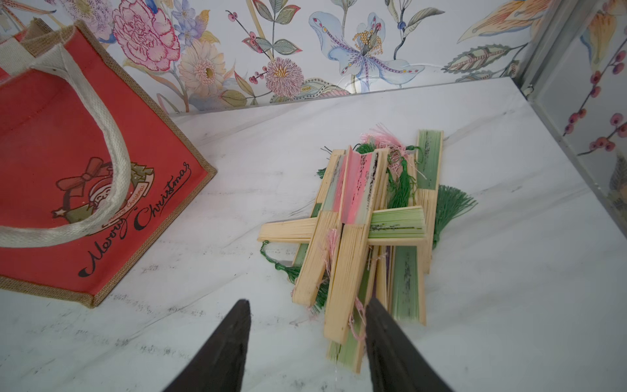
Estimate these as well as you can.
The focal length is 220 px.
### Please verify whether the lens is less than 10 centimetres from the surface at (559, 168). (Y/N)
N

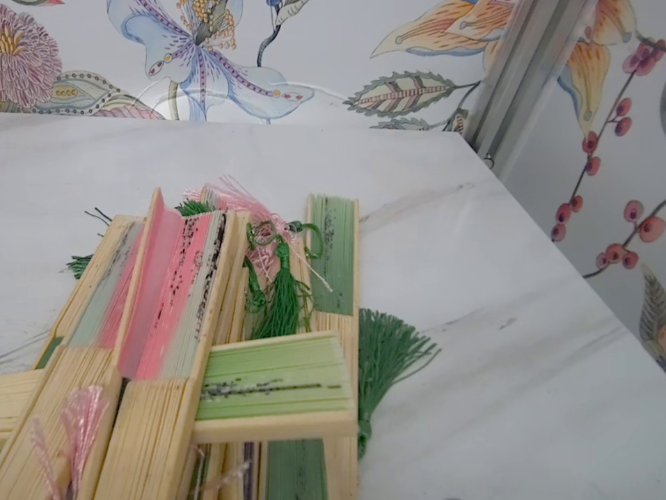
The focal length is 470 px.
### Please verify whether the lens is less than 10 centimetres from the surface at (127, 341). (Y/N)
N

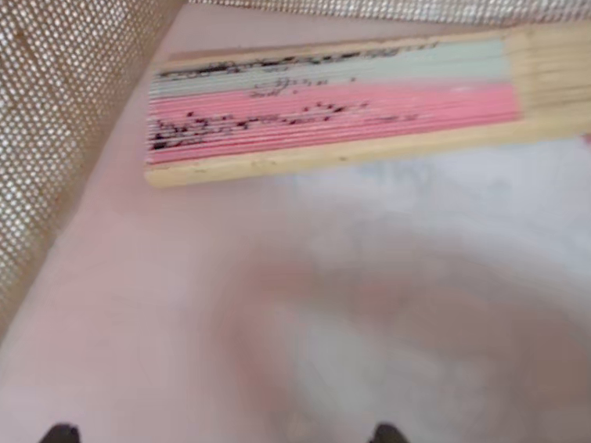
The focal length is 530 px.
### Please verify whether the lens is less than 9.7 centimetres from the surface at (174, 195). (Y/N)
N

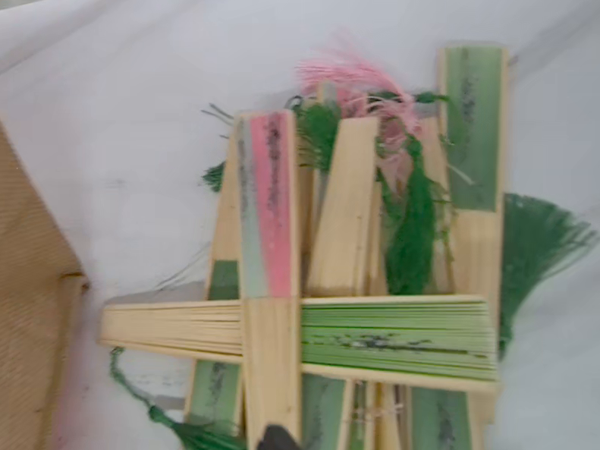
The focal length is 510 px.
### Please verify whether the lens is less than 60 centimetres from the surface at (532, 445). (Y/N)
Y

